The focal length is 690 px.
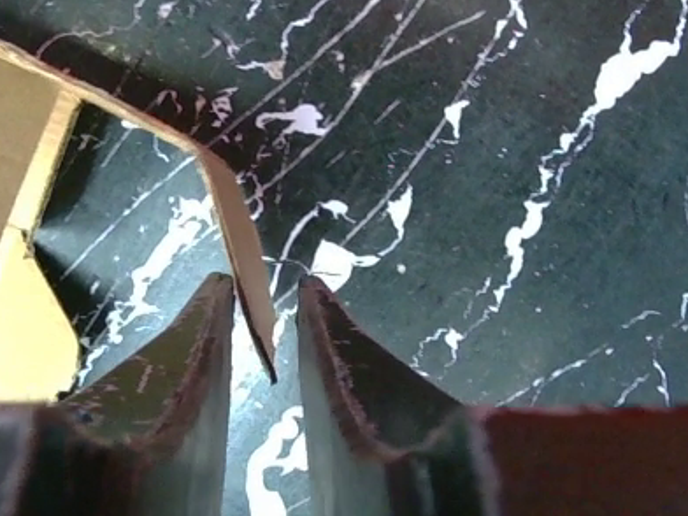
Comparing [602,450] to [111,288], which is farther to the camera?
[111,288]

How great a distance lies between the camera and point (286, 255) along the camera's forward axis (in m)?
0.222

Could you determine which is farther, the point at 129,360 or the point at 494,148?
the point at 494,148

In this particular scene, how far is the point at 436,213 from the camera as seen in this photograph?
0.221 meters

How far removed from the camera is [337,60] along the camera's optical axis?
21.1cm

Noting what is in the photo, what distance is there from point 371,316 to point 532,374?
0.180 feet

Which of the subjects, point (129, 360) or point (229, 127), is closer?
point (129, 360)

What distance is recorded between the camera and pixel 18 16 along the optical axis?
0.206 meters

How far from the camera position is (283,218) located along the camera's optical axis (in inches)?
8.67

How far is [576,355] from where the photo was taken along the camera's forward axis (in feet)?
0.754

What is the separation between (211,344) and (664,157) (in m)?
0.171

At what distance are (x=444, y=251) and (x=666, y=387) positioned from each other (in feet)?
0.272

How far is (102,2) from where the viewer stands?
206 millimetres

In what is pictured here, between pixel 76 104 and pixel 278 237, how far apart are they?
7.8cm

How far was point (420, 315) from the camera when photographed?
22.7 centimetres

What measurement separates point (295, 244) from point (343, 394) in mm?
139

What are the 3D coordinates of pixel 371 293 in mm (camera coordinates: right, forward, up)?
(8, 225, -11)

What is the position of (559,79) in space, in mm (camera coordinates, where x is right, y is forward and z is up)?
(65, 214, 55)

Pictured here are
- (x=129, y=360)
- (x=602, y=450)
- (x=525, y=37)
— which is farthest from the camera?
(x=525, y=37)

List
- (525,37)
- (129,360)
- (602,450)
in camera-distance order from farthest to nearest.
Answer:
1. (525,37)
2. (129,360)
3. (602,450)

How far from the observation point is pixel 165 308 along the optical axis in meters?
0.225

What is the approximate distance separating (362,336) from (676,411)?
0.236ft

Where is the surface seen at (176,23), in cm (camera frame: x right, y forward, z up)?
(-5.3, 20.8, 7.4)
